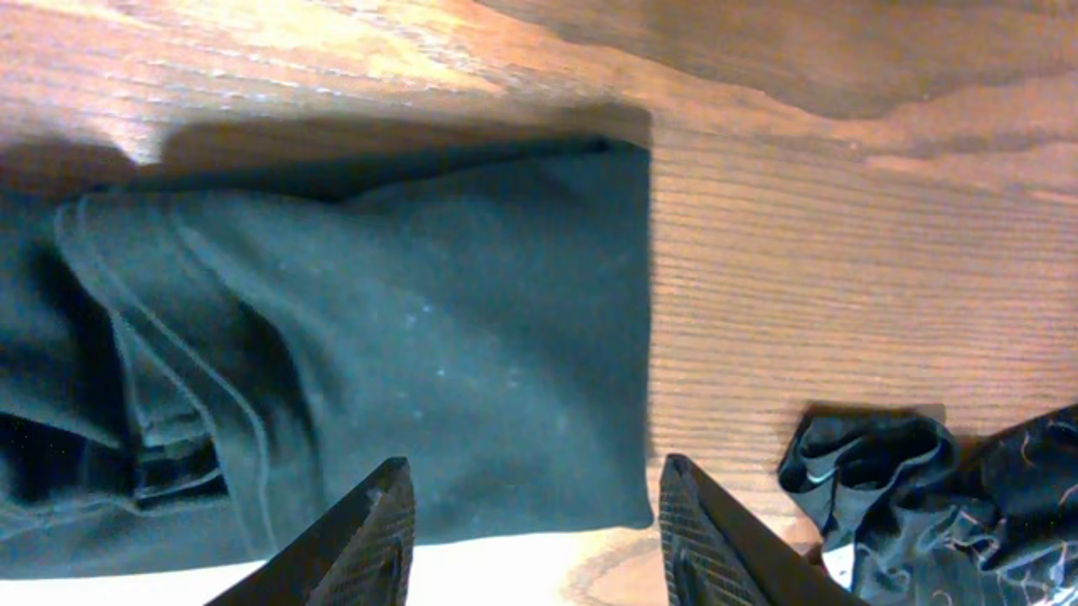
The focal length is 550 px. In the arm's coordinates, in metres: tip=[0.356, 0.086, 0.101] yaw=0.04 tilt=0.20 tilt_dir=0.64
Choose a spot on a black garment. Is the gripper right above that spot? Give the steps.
Black garment: pixel (287, 325)
Where the gripper would land: (487, 308)
Error right in the picture ≈ -0.068 m
Error up in the picture ≈ -0.004 m
Picture right, in the arm's axes = (cos(yaw), sin(yaw)) = (cos(0.04), sin(0.04)) = (0.999, 0.040)
Picture up, in the arm's axes = (-sin(yaw), cos(yaw)) = (-0.040, 0.999)
Move = error right · picture right + error up · picture up = -0.068 · (0.999, 0.040) + (-0.004) · (-0.040, 0.999) = (-0.068, -0.007) m
Target = tip + move = (0.356, 0.086) + (-0.068, -0.007) = (0.288, 0.079) m
Distance to move = √((-0.068)² + (-0.007)²) = 0.068 m
Lined up (within 0.02 m)? 0.068 ≥ 0.02, so no
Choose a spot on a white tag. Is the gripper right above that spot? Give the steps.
White tag: pixel (839, 556)
Where the gripper would land: (487, 308)
Error right in the picture ≈ 0.165 m
Error up in the picture ≈ -0.133 m
Picture right, in the arm's axes = (cos(yaw), sin(yaw)) = (cos(0.04), sin(0.04)) = (0.999, 0.040)
Picture up, in the arm's axes = (-sin(yaw), cos(yaw)) = (-0.040, 0.999)
Move = error right · picture right + error up · picture up = 0.165 · (0.999, 0.040) + (-0.133) · (-0.040, 0.999) = (0.170, -0.126) m
Target = tip + move = (0.356, 0.086) + (0.170, -0.126) = (0.526, -0.040) m
Distance to move = √(0.170² + (-0.126)²) = 0.212 m
Lined up (within 0.02 m)? 0.212 ≥ 0.02, so no
